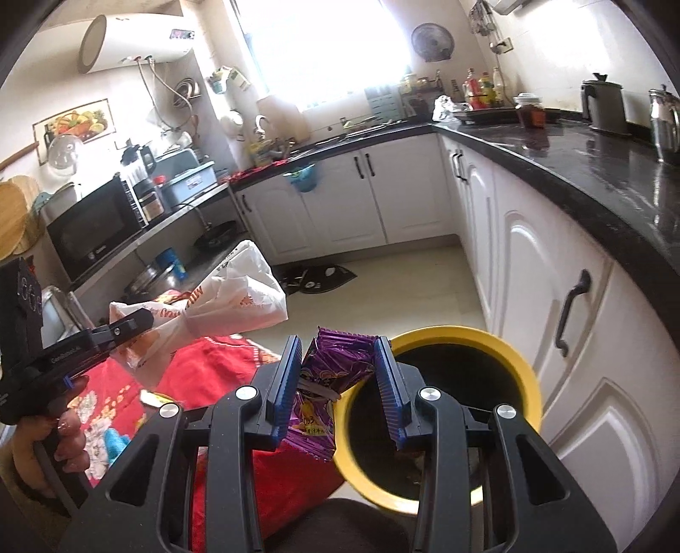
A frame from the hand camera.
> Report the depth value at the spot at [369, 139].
1.19 m.
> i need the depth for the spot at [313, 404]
0.11 m.
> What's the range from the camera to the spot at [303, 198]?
1.47 m.
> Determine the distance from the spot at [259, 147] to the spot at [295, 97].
0.49 m.
